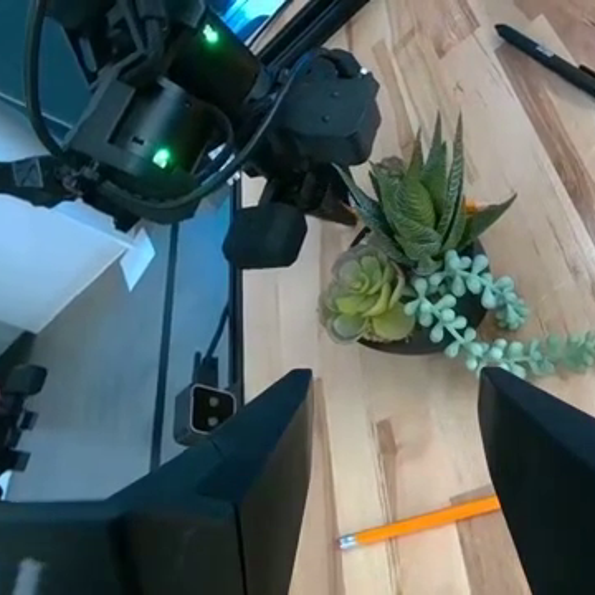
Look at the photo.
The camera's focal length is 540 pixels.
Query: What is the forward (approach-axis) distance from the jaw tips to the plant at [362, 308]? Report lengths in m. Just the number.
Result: 0.19
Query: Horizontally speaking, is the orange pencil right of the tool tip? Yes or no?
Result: yes
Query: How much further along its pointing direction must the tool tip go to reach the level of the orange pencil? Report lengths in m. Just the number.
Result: 0.14
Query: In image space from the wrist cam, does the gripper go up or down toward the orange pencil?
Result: down
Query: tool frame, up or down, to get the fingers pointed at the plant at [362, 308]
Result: down
